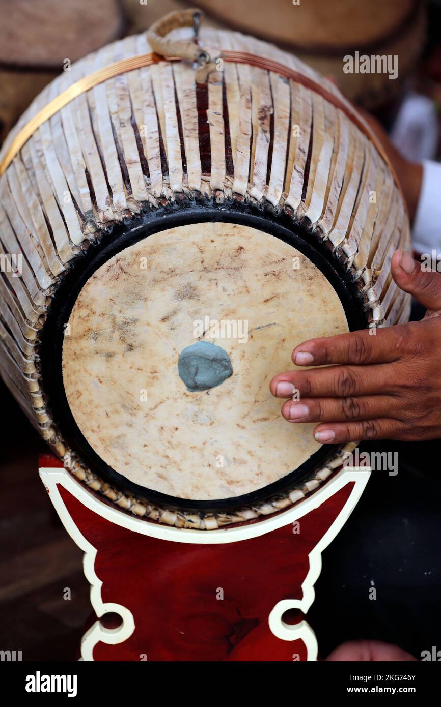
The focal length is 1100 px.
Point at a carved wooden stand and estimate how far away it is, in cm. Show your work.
Pixel: (201, 577)
Opposite edges: (85, 574), (317, 577)
Size in the image = sqrt((317 - 85)**2 + (577 - 574)**2) = 232 px
Physical size ~ 18.4 cm
Distance = focal length * physical size / size in the image = 1100 * 18.4 / 232 = 87.2 cm
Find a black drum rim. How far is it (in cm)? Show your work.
Pixel: (130, 239)
Opposite edges: (81, 460), (279, 213)
Size in the image = sqrt((279 - 81)**2 + (460 - 213)**2) = 317 px
Physical size ~ 23.4 cm
Distance = focal length * physical size / size in the image = 1100 * 23.4 / 317 = 81.2 cm
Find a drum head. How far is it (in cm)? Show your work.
Pixel: (169, 318)
Opposite edges: (129, 490), (260, 218)
Size in the image = sqrt((260 - 129)**2 + (490 - 218)**2) = 302 px
Physical size ~ 22.5 cm
Distance = focal length * physical size / size in the image = 1100 * 22.5 / 302 = 82.0 cm
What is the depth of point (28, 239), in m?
0.86
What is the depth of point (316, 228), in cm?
80.5
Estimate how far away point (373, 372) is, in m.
0.79
